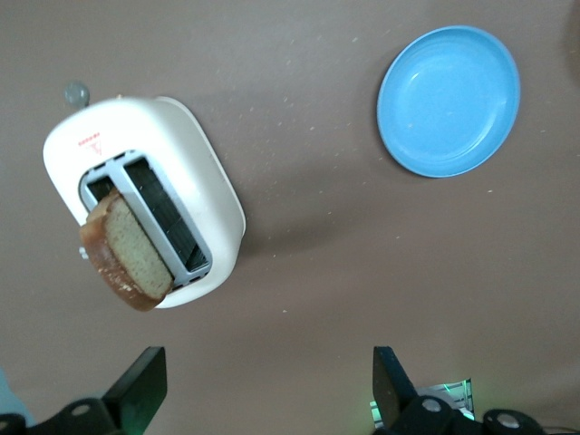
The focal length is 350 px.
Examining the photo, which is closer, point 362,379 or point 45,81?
point 45,81

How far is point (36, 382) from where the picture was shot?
59.2cm

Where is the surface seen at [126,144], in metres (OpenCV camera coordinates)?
(-0.159, -0.074, 0.334)

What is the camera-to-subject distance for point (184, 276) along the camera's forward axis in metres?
0.38

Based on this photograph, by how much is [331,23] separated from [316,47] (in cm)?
3.5

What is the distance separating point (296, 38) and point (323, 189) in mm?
209

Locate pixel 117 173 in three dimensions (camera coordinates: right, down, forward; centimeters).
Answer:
(-17.4, -4.8, 34.6)

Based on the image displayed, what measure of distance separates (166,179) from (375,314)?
0.42m

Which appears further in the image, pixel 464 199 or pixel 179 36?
pixel 464 199

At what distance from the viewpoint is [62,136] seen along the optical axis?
328 millimetres

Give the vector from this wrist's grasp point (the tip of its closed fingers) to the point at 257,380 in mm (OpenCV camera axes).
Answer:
(-52, 220, 459)

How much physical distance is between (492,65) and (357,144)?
0.21 m

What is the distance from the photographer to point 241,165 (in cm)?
50.6

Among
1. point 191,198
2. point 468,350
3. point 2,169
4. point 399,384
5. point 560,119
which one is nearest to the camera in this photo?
point 399,384

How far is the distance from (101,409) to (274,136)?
0.43 m

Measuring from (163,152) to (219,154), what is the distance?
0.538ft

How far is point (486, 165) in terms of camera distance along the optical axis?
0.53m

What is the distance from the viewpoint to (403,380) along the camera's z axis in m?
0.12

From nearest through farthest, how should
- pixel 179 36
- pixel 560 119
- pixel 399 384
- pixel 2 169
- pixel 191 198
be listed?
pixel 399 384
pixel 191 198
pixel 179 36
pixel 2 169
pixel 560 119

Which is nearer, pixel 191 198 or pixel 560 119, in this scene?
pixel 191 198

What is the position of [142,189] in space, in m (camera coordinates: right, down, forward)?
(-0.153, -0.032, 0.356)

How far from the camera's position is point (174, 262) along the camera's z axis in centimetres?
37.9

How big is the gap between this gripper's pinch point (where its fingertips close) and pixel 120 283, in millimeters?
192

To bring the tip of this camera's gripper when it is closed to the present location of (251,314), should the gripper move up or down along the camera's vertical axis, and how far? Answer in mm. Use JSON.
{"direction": "down", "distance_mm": 92}

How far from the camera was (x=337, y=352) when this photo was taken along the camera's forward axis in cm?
61.7

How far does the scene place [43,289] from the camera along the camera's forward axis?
542 mm

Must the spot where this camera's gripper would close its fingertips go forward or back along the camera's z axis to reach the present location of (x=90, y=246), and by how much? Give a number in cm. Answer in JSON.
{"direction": "forward", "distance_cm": 12.4}
